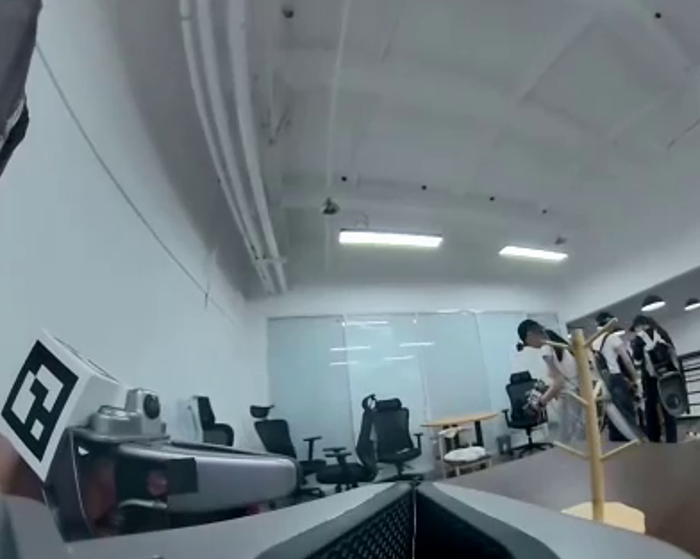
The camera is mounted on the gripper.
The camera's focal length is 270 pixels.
Q: I'm trying to figure out how much farther back the spot at pixel (233, 293) is than the spot at pixel (215, 145). Any idea (m)? No need to be exact. Answer in JSON.
A: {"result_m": 1.4}
Q: Am I right that the spot at pixel (415, 470) is closer to the camera than the spot at pixel (170, 354), or not? Answer in JSON.
A: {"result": false}
Q: Relative to the camera, is the spot at pixel (522, 384) nearer than the spot at pixel (458, 338)? Answer in JSON.
A: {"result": true}
Q: What distance separates the spot at pixel (668, 279) from the camera (m)? No need to be exact. Answer in JSON.
A: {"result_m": 2.2}
Q: Based on this photo, what's the distance between the spot at pixel (458, 338) and the spot at pixel (668, 279) (m)? No need to be exact. Answer in JSON.
A: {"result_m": 3.4}
